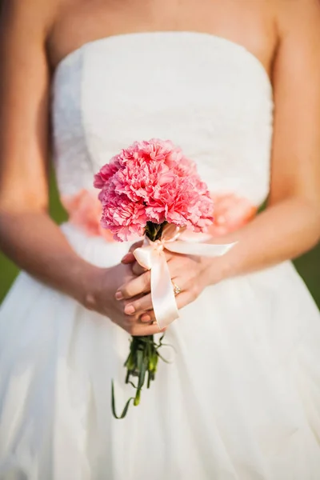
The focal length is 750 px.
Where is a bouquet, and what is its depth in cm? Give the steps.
Position in the image: (157, 218)
Endpoints: (138, 403), (157, 139)
Apparent span = √((157 - 138)² + (403 - 139)²) = 265 px
Real span ≈ 30.2 cm
Depth = focal length · real span / apparent span = 750 · 30.2 / 265 = 85.5 cm
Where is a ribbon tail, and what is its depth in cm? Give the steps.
Position in the image: (159, 285)
Endpoints: (148, 247), (170, 323)
Apparent span = √((170 - 148)² + (323 - 247)²) = 79 px
Real span ≈ 9.4 cm
Depth = focal length · real span / apparent span = 750 · 9.4 / 79 = 89.2 cm
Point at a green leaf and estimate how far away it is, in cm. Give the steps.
Position in the image: (114, 405)
Endpoints: (112, 381), (123, 418)
Apparent span = √((123 - 112)² + (418 - 381)²) = 39 px
Real span ≈ 4.8 cm
Depth = focal length · real span / apparent span = 750 · 4.8 / 39 = 92.3 cm
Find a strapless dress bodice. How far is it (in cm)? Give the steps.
Position in the image: (164, 107)
Endpoints: (54, 98), (271, 117)
Apparent span = √((271 - 54)² + (117 - 98)²) = 218 px
Real span ≈ 31.7 cm
Depth = focal length · real span / apparent span = 750 · 31.7 / 218 = 109.1 cm
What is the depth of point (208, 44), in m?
1.085
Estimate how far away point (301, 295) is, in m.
1.093
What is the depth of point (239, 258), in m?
1.033
